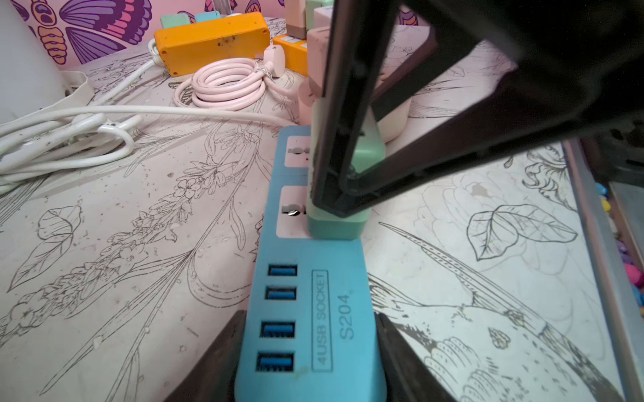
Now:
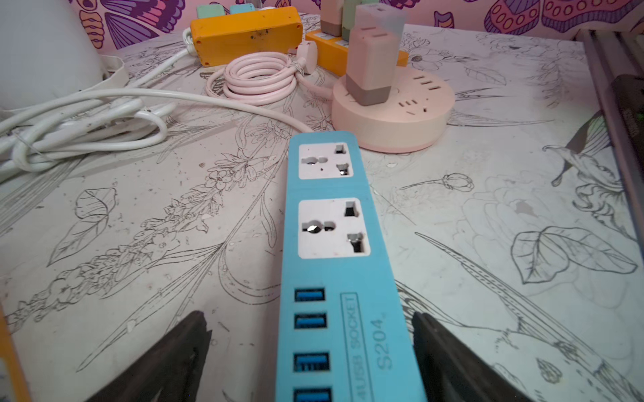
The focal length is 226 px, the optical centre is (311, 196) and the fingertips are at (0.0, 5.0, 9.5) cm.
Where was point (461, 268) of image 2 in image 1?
[421, 251]
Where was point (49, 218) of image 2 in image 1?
[9, 242]
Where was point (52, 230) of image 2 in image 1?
[13, 254]
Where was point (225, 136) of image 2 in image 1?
[194, 145]
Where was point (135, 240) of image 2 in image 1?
[101, 255]
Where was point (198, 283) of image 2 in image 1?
[167, 292]
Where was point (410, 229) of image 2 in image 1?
[374, 219]
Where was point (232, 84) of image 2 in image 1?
[200, 93]
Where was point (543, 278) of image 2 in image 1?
[495, 253]
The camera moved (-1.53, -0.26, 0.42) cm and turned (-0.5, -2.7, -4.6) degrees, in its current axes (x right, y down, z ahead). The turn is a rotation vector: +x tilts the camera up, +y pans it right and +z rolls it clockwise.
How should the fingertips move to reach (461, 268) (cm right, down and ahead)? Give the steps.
Match in image 1: (421, 251)
Lens distortion: small
Without the rotation = (421, 251) rotated by (0.5, 2.7, 4.6) degrees = (429, 259)
Shift in x = 429 − 461 = -32 px
Pixels from centre = 429 − 311 = 118 px
Depth = (focal length × move right − pixels from centre × move ahead) ÷ shift = (226 × (-1.53) − 118 × 0.42) ÷ (-32) = (-345.78 − 49.56) ÷ (-32) = -395.34 ÷ (-32) = 12.4 cm
Right of the camera ≈ 8.3 cm
Down from the camera ≈ 3.7 cm
From the fingertips = (right, down, depth) − fingertips = (8.3, 3.7, 12.4) − (0.0, 5.0, 9.5) = (8.3, -1.3, 2.9) cm
Between the fingers? no
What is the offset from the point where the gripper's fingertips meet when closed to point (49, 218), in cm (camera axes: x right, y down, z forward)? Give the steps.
Match in image 1: (9, 242)
Lens distortion: small
Without the rotation = (9, 242) rotated by (0.5, 2.7, 4.6) degrees = (35, 215)
Shift in x = 35 − 49 = -14 px
Pixels from centre = 35 − 311 = -276 px
Depth = (focal length × move right − pixels from centre × move ahead) ÷ shift = (226 × (-1.53) − (-276) × 0.42) ÷ (-14) = (-345.78 − (-115.92)) ÷ (-14) = -229.86 ÷ (-14) = 16.4 cm
Right of the camera = (x − centre x) × depth ÷ focal length = (49 − 311) × 16.4 ÷ 226 = -19.0 cm
Down from the camera = (y − centre y) × depth ÷ focal length = (218 − 196) × 16.4 ÷ 226 = 1.6 cm
From the fingertips = (right, down, depth) − fingertips = (-19.0, 1.6, 16.4) − (0.0, 5.0, 9.5) = (-19.0, -3.4, 6.9) cm
Between the fingers? no
